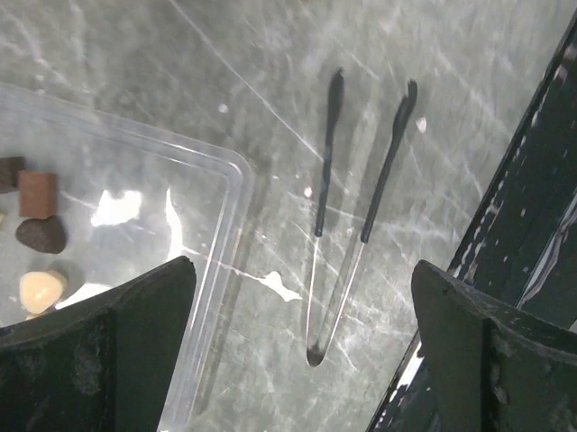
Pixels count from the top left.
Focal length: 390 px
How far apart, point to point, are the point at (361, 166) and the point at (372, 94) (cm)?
about 6 centimeters
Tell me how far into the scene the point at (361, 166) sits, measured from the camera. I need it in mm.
about 313 millimeters
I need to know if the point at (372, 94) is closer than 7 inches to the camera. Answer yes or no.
no
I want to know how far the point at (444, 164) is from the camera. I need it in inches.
about 12 inches
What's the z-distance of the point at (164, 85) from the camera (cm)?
about 32 centimeters
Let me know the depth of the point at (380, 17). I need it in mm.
about 301 millimeters
